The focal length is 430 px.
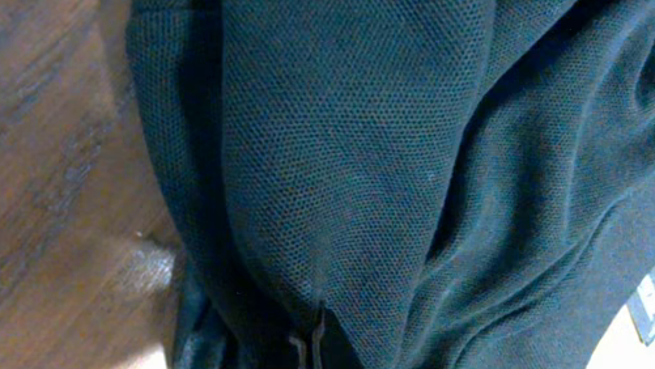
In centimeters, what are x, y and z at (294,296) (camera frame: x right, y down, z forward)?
(-0.7, 2.4, 9.1)

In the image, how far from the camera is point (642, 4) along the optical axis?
157mm

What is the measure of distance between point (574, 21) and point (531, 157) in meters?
0.05

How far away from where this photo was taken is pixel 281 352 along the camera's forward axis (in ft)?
0.24

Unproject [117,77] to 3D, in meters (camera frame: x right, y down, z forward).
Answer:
(-0.046, -0.023, 0.090)

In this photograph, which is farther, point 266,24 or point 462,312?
point 462,312

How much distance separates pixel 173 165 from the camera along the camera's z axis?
93 mm

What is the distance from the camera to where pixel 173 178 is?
3.67 inches

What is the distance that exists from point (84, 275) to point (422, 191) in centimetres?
8.2

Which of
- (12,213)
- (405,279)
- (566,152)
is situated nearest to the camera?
(12,213)

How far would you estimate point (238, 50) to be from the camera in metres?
0.09

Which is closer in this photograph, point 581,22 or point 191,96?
point 191,96

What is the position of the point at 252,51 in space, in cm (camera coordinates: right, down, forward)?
(-1.6, -2.8, 8.9)

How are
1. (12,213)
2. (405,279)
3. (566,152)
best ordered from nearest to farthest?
(12,213) < (405,279) < (566,152)

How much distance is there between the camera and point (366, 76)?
9.7 cm

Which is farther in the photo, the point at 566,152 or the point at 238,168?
the point at 566,152

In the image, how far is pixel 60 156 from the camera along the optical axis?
8.6 cm

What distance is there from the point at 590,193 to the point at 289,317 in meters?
0.14

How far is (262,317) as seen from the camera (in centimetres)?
9.8

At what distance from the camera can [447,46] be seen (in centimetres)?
10.1

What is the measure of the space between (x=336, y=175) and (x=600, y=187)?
131 millimetres
